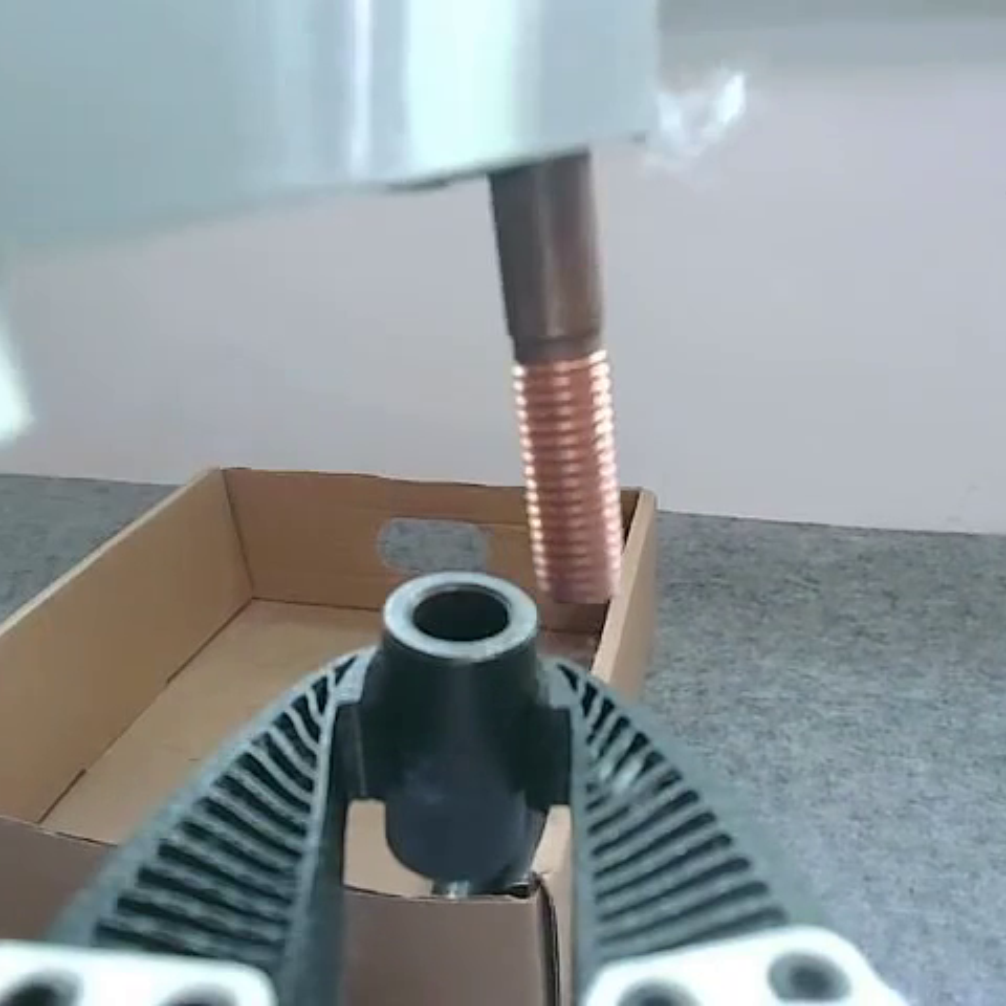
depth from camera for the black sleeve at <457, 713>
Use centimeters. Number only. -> 10.7
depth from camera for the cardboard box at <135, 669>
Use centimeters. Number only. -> 34.2
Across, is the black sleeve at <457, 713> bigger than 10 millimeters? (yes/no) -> yes
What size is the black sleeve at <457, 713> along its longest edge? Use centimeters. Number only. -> 3.9
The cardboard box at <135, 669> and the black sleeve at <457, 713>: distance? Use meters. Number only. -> 0.279
